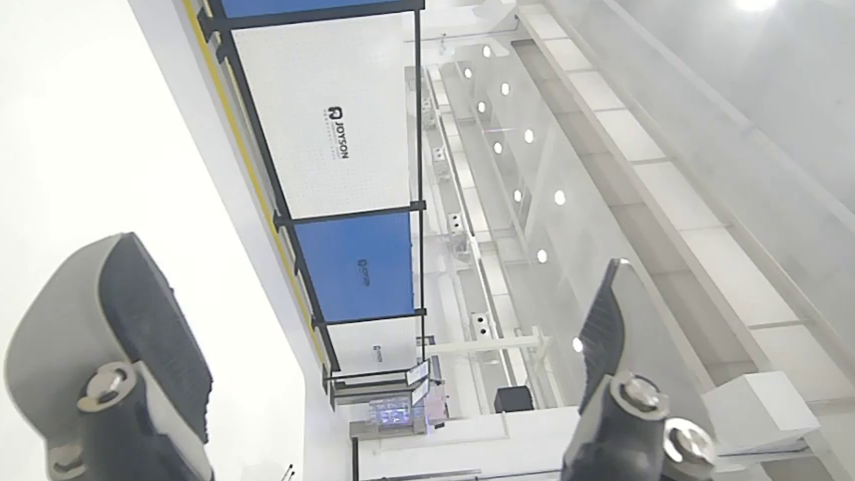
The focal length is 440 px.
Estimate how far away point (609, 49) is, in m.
4.48
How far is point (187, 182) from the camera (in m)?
0.49
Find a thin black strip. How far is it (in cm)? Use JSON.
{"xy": [402, 5], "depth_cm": 208.3}
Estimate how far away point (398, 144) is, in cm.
261.7
